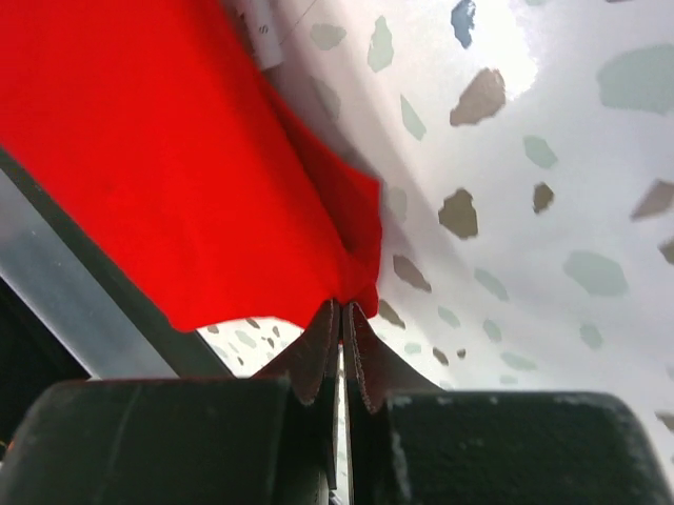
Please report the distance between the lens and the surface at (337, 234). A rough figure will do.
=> 6 inches
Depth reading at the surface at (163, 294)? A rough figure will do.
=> 10 inches
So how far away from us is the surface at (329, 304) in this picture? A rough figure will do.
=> 5 inches
